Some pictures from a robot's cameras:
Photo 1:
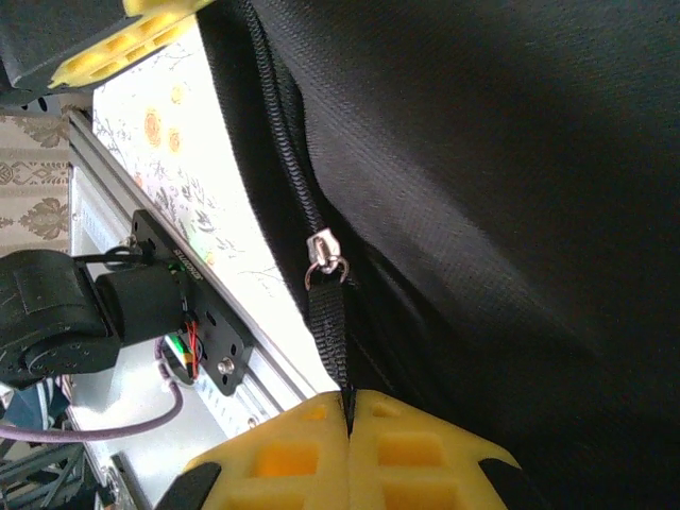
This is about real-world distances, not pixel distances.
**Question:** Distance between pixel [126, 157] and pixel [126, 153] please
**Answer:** 0.4cm

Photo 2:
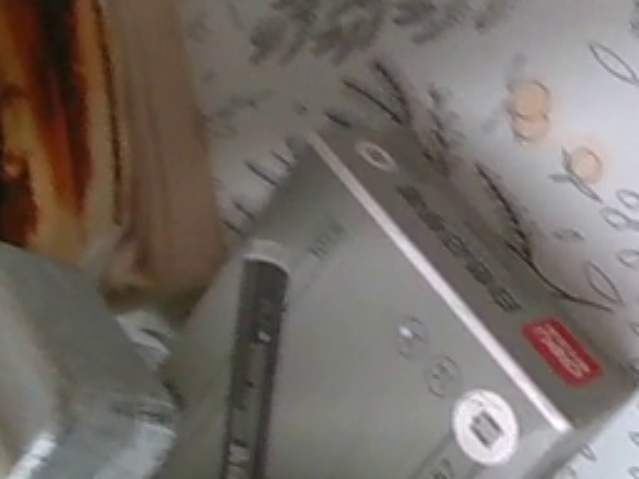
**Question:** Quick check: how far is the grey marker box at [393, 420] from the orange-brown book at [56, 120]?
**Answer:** 14.5cm

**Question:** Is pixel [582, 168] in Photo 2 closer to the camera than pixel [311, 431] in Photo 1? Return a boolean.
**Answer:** false

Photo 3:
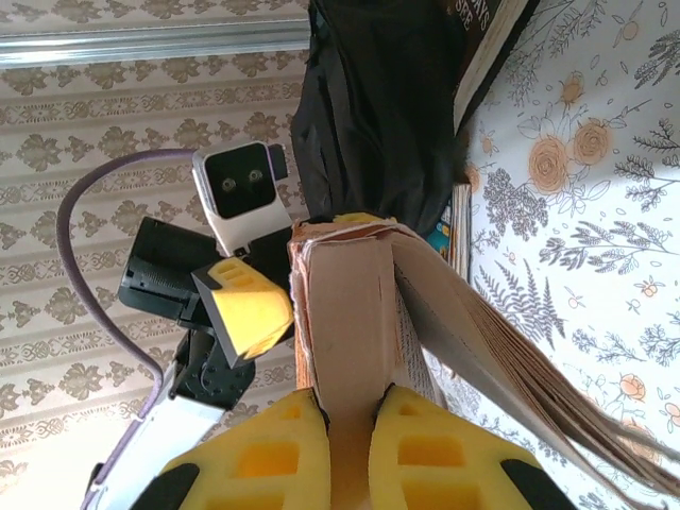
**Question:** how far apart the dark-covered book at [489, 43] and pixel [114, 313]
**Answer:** 74.7cm

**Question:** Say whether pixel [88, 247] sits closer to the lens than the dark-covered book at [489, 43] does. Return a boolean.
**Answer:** false

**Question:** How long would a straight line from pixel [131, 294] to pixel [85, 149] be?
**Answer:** 59.3cm

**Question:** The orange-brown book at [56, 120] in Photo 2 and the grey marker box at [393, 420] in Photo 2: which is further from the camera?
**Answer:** the orange-brown book

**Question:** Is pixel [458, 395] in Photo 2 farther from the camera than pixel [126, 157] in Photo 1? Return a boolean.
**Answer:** false

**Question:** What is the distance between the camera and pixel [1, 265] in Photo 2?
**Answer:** 15.5cm

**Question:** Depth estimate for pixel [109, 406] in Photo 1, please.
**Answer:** 61.4cm

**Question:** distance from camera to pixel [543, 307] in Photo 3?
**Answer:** 33.9cm

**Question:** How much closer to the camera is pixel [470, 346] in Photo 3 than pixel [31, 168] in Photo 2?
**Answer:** 19.3cm

